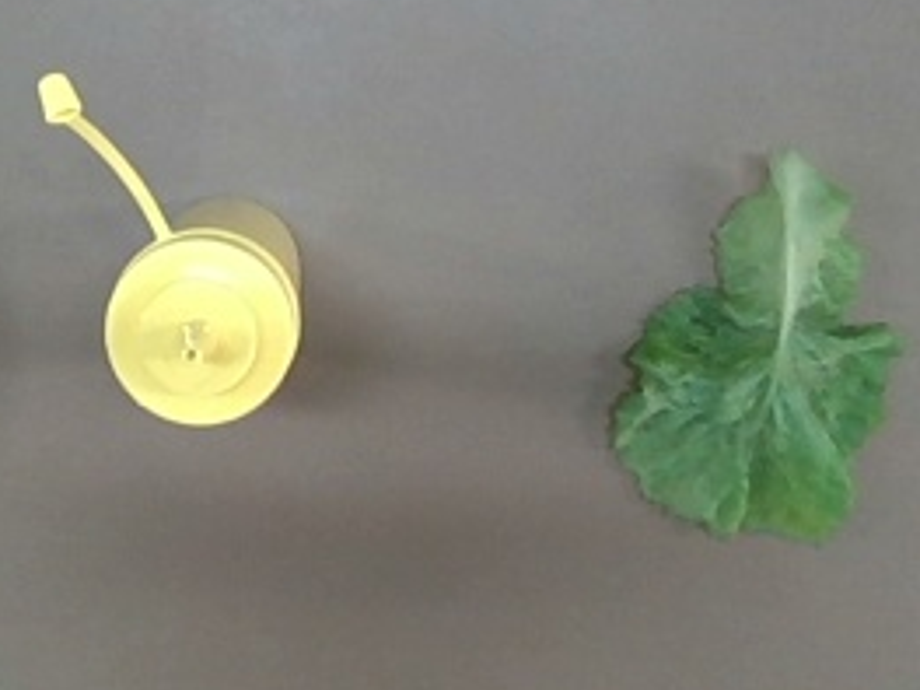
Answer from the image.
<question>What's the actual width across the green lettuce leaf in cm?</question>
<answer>10 cm</answer>
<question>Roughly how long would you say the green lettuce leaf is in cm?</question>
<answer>16 cm</answer>
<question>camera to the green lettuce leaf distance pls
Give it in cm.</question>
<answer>59 cm</answer>
